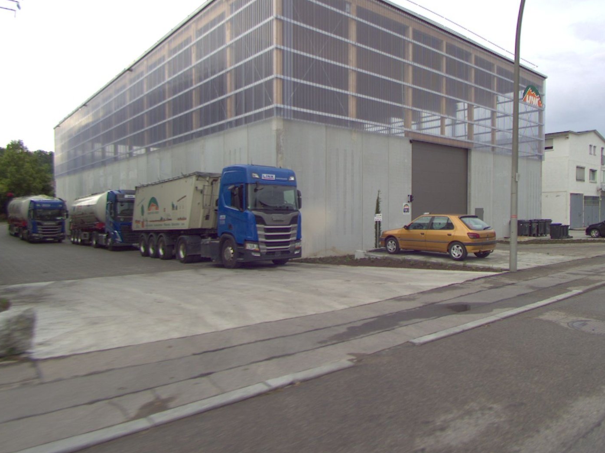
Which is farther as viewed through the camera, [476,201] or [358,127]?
[476,201]

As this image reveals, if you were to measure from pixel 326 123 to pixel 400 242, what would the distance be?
7.59 m

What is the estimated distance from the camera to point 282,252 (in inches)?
598

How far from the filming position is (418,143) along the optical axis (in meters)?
24.4

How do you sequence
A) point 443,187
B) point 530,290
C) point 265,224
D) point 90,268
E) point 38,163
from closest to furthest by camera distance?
point 530,290, point 265,224, point 90,268, point 443,187, point 38,163

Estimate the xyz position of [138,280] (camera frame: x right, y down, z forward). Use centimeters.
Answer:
(-444, 141, 1207)

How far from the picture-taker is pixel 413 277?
10.1 metres

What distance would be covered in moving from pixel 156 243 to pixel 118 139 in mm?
18599

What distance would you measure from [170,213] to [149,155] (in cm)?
1269

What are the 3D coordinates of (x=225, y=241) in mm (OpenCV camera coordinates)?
(-2753, 531, 15863)

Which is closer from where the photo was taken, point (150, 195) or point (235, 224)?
point (235, 224)

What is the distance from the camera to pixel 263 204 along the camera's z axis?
17422 millimetres

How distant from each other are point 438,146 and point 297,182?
13.1 m

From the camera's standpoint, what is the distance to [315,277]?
36.5ft

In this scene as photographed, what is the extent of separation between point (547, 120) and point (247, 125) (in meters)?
26.8

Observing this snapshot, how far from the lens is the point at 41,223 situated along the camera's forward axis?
3733 cm

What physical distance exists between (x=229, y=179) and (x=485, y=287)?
9.86m

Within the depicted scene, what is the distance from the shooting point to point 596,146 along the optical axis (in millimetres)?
44766

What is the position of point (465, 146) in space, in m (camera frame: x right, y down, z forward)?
(10.61, -5.04, 27.18)

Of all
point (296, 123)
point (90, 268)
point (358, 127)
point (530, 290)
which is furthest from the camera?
point (358, 127)

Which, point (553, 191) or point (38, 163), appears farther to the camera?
point (38, 163)

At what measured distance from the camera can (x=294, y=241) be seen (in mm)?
15705

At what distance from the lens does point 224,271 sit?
13.7 m
